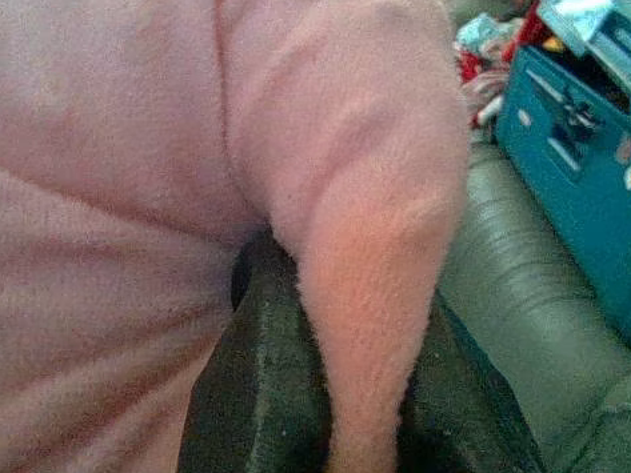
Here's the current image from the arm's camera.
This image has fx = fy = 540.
### Checking: how far is the spot at column 508, row 309 from my camera right now (cm)? Reply in plain English.
Estimated at 71.7 cm.

### Camera-to-spot at column 39, row 56 range (cm)? Reply in plain English.
It's 9.3 cm away.

### Does the gap between the lens and the spot at column 335, row 53 exceed 6.1 cm? (yes/no)
Yes

### Let me know the depth of the spot at column 235, row 108. Answer in cm. Reply in plain English.
The camera is 8.9 cm from the spot at column 235, row 108.

### Say the depth of the spot at column 411, row 3. Answer in cm. Reply in plain English.
Approximately 8.6 cm.

